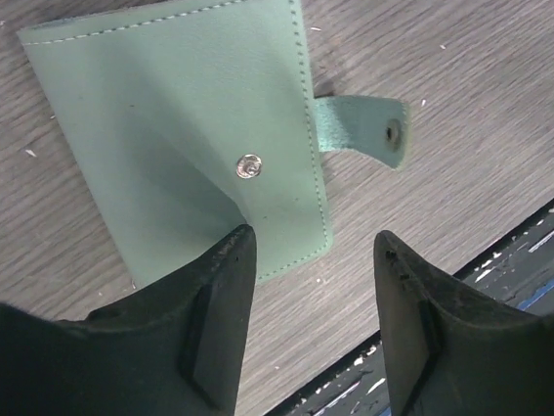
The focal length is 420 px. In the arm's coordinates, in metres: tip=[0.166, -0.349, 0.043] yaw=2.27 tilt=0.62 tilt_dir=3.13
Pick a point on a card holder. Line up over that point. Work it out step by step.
Card holder: at (179, 113)
Going straight down, the gripper lands at: (301, 222)
Offset right in the picture ≈ -0.039 m
Offset up in the picture ≈ 0.046 m
Picture right, in the arm's axes = (cos(yaw), sin(yaw)) = (cos(2.27), sin(2.27)) = (-0.644, 0.765)
Picture up, in the arm's axes = (-sin(yaw), cos(yaw)) = (-0.765, -0.644)
Move = offset right × picture right + offset up × picture up = -0.039 × (-0.644, 0.765) + 0.046 × (-0.765, -0.644) = (-0.010, -0.059) m
New position = tip + move = (0.166, -0.349) + (-0.010, -0.059) = (0.156, -0.408) m
Distance to move = √((-0.010)² + (-0.059)²) = 0.060 m
Lined up before the move (within 0.02 m)? 0.060 ≥ 0.02, so no
